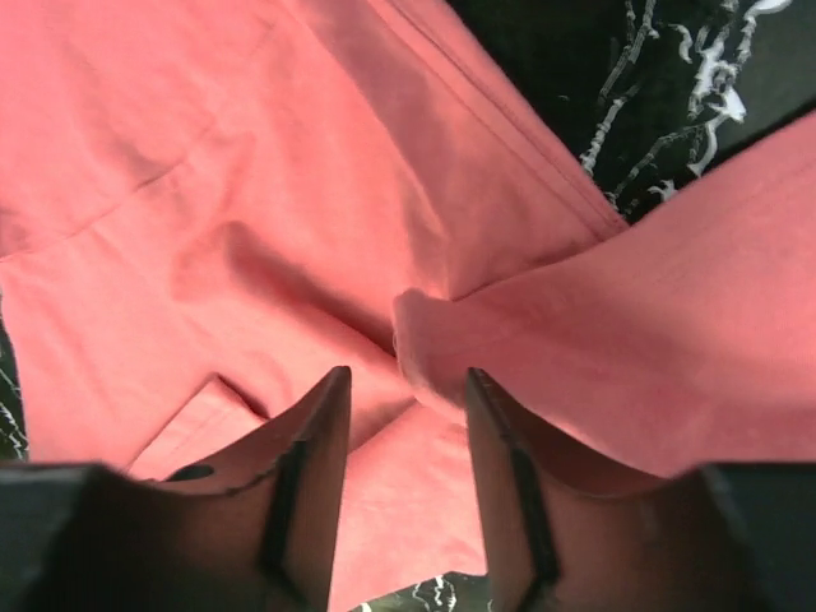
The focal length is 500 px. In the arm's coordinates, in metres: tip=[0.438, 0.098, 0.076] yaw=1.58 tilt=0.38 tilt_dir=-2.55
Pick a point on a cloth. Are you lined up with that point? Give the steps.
Cloth: pixel (233, 177)
Going straight down, the gripper lands at: (420, 339)
Gap right in the image ≈ -0.081 m
Gap up in the image ≈ 0.039 m
Image right, in the arm's axes = (cos(yaw), sin(yaw)) = (cos(1.58), sin(1.58)) = (-0.009, 1.000)
Image up, in the arm's axes = (-sin(yaw), cos(yaw)) = (-1.000, -0.009)
Move = gap right * image right + gap up * image up = -0.081 * (-0.009, 1.000) + 0.039 * (-1.000, -0.009) = (-0.038, -0.081) m
Target = tip + move = (0.438, 0.098) + (-0.038, -0.081) = (0.400, 0.017) m
Distance to move = sqrt((-0.038)^2 + (-0.081)^2) = 0.089 m
Lined up (within 0.02 m)? 0.089 >= 0.02, so no
